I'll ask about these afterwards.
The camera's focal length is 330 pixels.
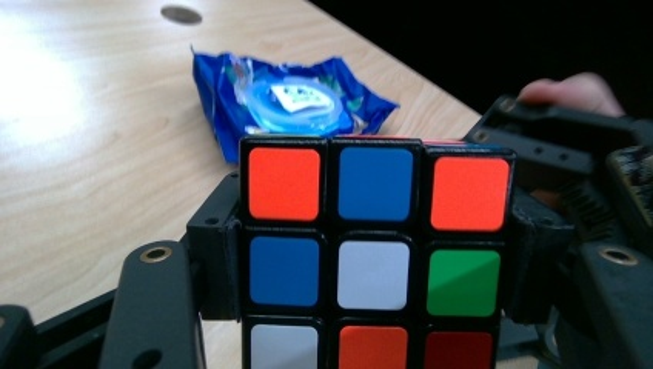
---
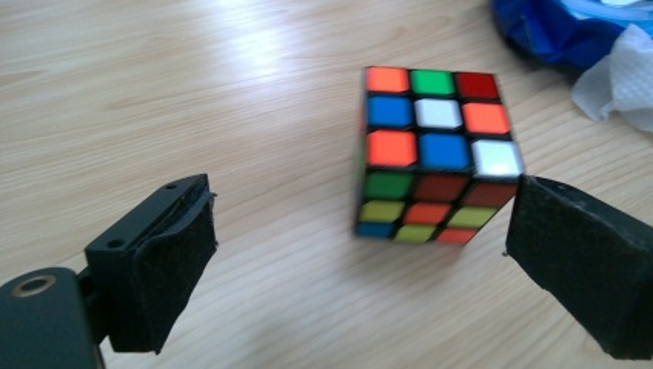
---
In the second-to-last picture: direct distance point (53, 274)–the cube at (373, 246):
0.201 meters
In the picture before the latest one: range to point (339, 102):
0.350 meters
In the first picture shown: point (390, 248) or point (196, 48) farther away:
Point (196, 48)
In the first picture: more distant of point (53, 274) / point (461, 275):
Point (53, 274)
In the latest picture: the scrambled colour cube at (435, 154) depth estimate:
0.107 meters
